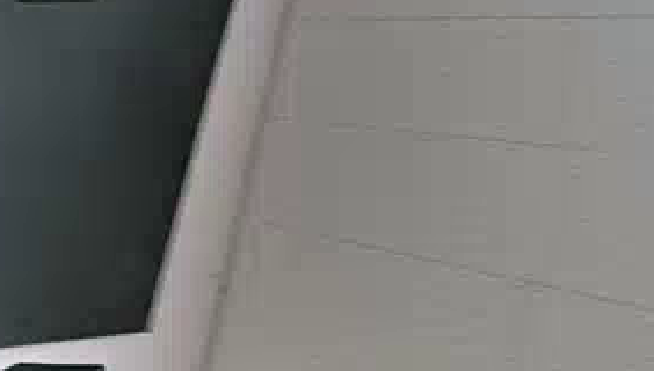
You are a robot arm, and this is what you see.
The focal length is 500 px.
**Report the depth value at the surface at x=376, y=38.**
Approximately 131.4 centimeters.

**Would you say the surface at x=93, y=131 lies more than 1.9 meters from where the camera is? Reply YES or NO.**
NO.

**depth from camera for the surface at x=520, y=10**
Approximately 114.0 centimeters.

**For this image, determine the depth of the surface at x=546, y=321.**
Approximately 101.1 centimeters.

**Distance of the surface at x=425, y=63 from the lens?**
Approximately 123.4 centimeters.

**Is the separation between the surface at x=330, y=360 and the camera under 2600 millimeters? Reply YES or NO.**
YES.

